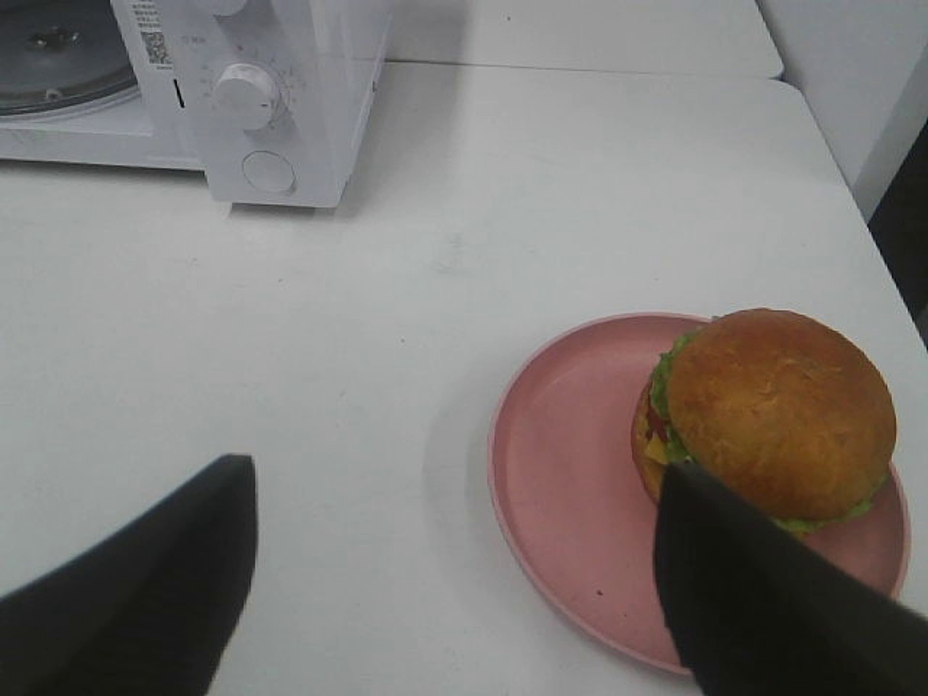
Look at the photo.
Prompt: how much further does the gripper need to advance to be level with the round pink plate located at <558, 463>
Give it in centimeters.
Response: around 24.6 cm

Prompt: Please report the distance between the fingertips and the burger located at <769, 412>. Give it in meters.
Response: around 0.239 m

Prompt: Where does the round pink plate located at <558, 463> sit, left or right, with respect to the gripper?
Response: right

